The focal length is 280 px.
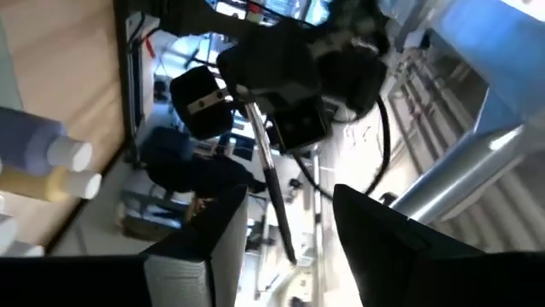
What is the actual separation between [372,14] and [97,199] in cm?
306.2

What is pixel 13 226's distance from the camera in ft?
0.589

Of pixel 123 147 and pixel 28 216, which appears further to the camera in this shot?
pixel 123 147

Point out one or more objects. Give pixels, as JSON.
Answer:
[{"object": "brush", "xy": [272, 184]}]

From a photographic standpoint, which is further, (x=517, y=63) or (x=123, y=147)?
(x=517, y=63)

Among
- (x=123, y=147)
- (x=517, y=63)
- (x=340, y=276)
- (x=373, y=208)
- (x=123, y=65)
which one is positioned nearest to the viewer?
(x=373, y=208)

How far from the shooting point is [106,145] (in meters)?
0.648

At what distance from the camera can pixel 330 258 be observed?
373.1 centimetres

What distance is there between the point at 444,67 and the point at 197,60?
12.064 feet

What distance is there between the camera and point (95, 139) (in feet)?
1.925

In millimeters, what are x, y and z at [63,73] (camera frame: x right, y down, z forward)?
(-325, -121, 429)

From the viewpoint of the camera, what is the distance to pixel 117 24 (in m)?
0.538

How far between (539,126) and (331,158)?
340.4cm

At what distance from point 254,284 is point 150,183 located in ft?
7.268

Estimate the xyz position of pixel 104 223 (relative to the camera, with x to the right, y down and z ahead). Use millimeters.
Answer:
(-1804, 776, 2969)

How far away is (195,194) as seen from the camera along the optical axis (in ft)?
11.728

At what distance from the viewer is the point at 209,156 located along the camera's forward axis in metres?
4.112

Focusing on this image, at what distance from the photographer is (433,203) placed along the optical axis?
217.4 cm
